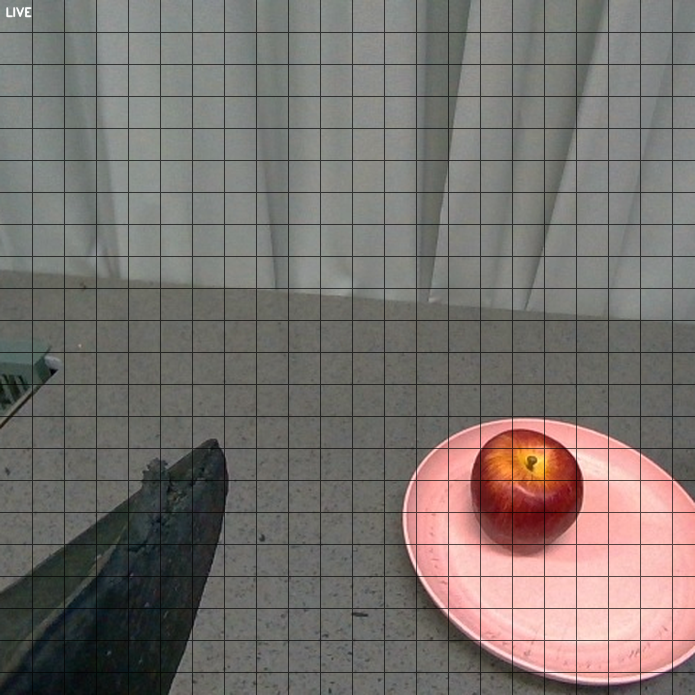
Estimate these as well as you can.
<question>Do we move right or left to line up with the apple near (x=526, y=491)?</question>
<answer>Right</answer>
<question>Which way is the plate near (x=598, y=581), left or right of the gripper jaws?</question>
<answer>Right</answer>
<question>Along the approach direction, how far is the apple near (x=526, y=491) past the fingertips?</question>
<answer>20.9 cm</answer>
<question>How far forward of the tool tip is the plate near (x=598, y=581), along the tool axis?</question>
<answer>19.3 cm</answer>
